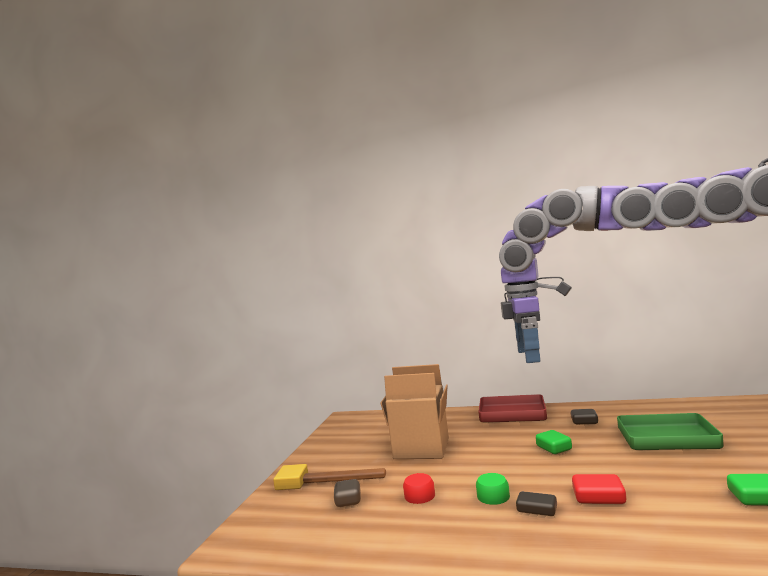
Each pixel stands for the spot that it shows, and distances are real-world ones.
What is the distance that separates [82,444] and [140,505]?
0.393 meters

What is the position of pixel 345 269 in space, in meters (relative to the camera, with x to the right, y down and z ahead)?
(-0.145, -0.070, 1.768)

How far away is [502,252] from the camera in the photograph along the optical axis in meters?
0.987

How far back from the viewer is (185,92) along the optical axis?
1861 millimetres

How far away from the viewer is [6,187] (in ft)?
6.972

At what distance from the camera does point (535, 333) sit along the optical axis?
3.168 ft

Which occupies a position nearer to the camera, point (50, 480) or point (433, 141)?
point (433, 141)

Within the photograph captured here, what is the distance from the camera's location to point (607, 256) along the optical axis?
1543mm

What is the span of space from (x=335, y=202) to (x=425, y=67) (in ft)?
1.853

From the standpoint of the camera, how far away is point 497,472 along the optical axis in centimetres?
89.6

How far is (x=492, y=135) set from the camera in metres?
1.594

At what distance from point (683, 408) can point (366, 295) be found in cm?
104.3

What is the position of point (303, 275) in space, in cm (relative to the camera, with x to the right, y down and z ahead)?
(-31.1, -4.8, 181.2)

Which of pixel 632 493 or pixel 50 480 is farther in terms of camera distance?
pixel 50 480

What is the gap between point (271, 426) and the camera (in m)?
1.909

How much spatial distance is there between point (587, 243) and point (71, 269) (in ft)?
6.970

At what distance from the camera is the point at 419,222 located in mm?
1683

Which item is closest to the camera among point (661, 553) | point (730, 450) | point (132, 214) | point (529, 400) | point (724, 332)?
point (661, 553)

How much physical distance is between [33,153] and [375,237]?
1.605 metres

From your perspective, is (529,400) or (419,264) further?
(419,264)

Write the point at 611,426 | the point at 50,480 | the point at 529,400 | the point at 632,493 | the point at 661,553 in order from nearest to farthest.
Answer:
1. the point at 661,553
2. the point at 632,493
3. the point at 611,426
4. the point at 529,400
5. the point at 50,480

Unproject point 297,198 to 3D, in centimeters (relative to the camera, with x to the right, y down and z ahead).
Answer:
(-32.9, -34.1, 178.8)

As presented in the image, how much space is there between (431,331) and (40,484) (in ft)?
6.719
